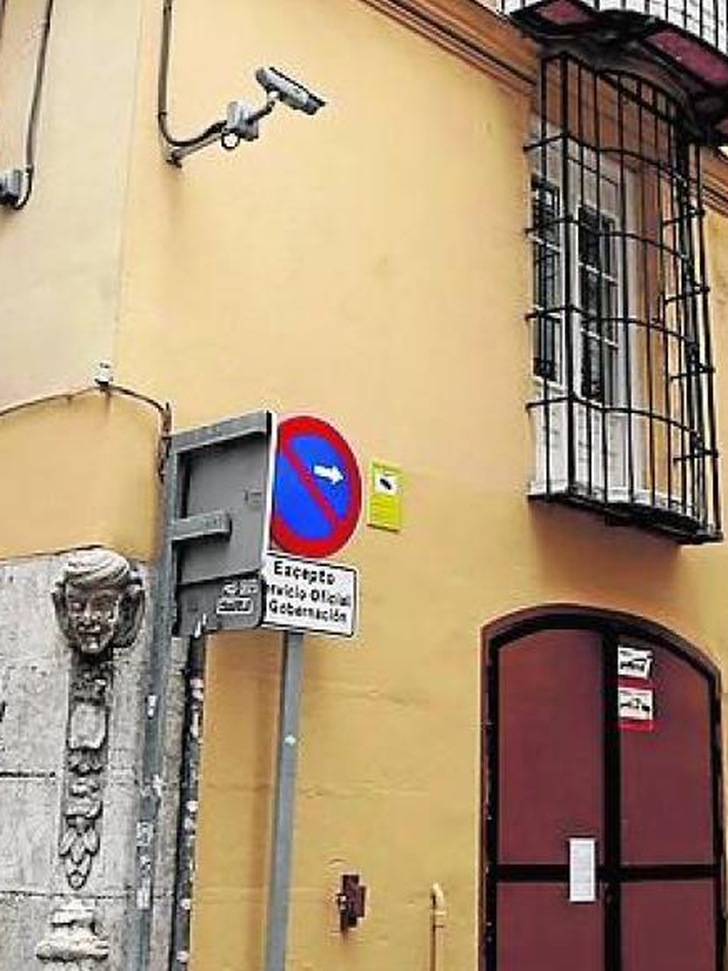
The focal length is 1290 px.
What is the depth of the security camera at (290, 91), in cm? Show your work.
Edge pixels: (254, 72), (319, 111)
Actual size ≈ 32.5 cm
Size in the image = √((319 − 254)² + (111 − 72)²) = 76 px
Depth = focal length × actual size / size in the image = 1290 × 32.5 / 76 = 551.6 cm
